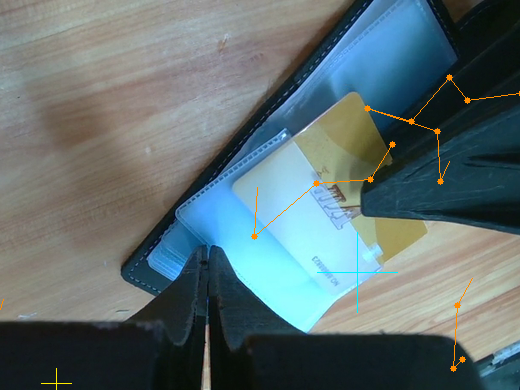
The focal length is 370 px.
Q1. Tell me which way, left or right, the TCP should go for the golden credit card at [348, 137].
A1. right

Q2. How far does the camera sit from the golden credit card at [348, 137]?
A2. ~5.1in

